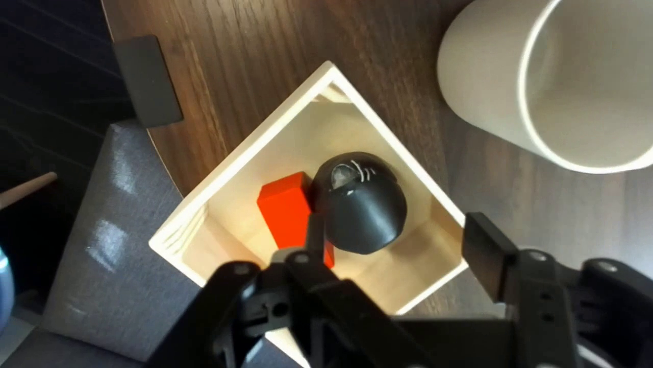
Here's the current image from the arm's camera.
breadth of the dark bracket	2.7 centimeters
which farther the wooden box vs the red block	the red block
range the dark bracket located at x=147, y=81 to the pale grey mug located at x=484, y=86	18.7 centimeters
